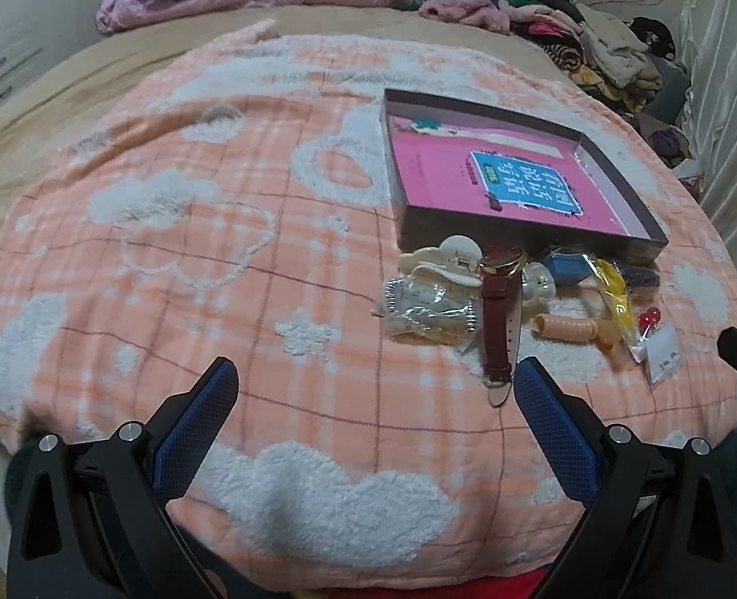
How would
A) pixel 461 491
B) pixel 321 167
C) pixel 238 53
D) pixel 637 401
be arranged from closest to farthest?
1. pixel 461 491
2. pixel 637 401
3. pixel 321 167
4. pixel 238 53

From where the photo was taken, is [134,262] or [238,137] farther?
[238,137]

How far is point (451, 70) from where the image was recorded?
1.804 feet

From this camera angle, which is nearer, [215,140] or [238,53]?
[215,140]

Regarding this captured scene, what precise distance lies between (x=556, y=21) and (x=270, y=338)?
1.84 m

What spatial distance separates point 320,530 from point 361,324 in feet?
0.43

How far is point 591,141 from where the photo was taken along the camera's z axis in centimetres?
36.4

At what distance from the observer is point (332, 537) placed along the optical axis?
161 mm

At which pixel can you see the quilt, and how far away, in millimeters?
(166,250), 219 millimeters

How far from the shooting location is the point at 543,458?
0.581ft

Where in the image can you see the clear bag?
[429, 304]

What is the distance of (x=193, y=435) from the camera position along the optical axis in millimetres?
79

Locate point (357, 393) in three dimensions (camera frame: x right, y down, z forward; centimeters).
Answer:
(-0.6, 5.4, 19.0)

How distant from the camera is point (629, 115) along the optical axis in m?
1.16

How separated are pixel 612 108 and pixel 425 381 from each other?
6.305ft

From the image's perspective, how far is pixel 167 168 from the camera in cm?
27.5

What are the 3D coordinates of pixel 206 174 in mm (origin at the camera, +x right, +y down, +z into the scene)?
(-152, -113, 274)

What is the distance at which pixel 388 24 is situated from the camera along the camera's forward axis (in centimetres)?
81.3

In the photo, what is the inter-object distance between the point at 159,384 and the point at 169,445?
134 mm
